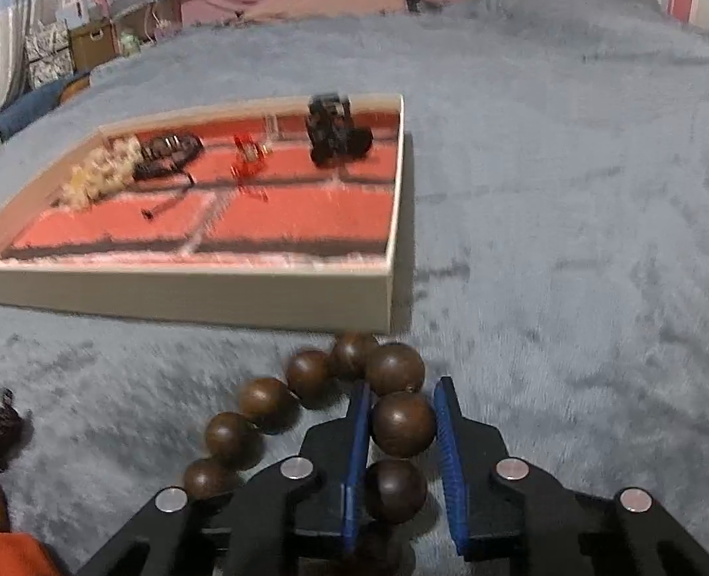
<question>camera to the surface at <675, 57> distance pls
Report lengths in centimetres.</question>
<answer>37.7</answer>
<question>How far away does the surface at <465, 300> sit from the point where this was shot (centimetres)?</question>
<answer>18.4</answer>
<question>The surface at <539, 126>: how much farther than the surface at <604, 296> (centimetres)?</question>
<answer>17.6</answer>
<question>Please tell me the depth of the surface at <356, 104> as seen from the camera. Report lengths in centimetres.</question>
<answer>33.2</answer>
<question>For the log: distance between the surface at <604, 296> and the surface at <539, 126> (centimetres)?</question>
<answer>24.6</answer>
